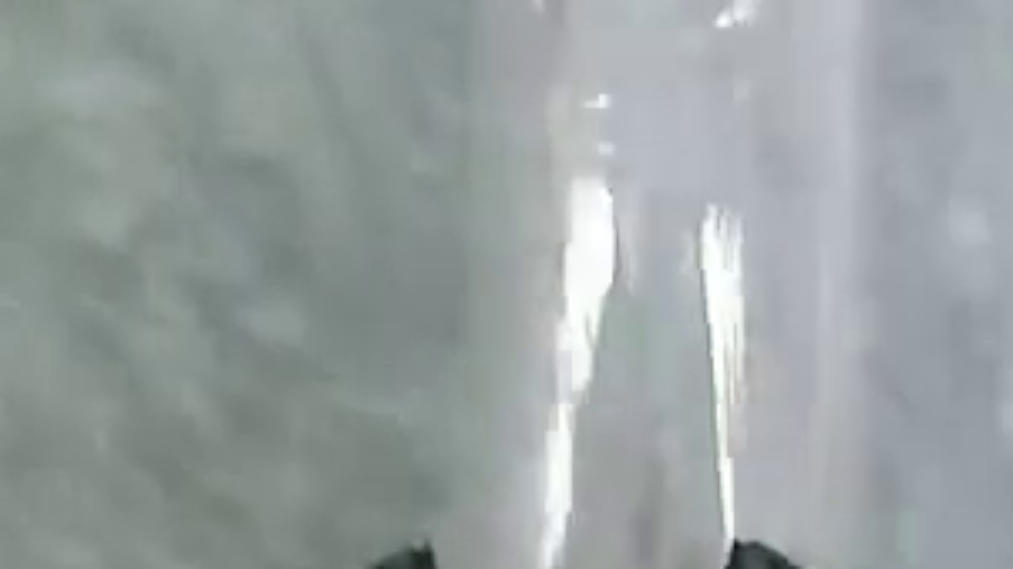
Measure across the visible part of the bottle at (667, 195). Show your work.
Actual span ≈ 4.7 cm
Edge pixels: (474, 187), (854, 204)
Apparent span = √((854 − 474)² + (204 − 187)²) = 380 px
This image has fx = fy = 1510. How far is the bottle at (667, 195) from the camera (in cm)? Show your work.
Depth = focal length × actual span / apparent span = 1510 × 4.7 / 380 = 18.7 cm
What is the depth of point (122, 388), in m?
0.155
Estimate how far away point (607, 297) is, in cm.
17.6
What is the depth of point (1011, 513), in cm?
18.4
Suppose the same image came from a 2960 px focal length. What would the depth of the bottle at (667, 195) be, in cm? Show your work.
Depth = focal length × actual span / apparent span = 2960 × 4.7 / 380 = 36.6 cm
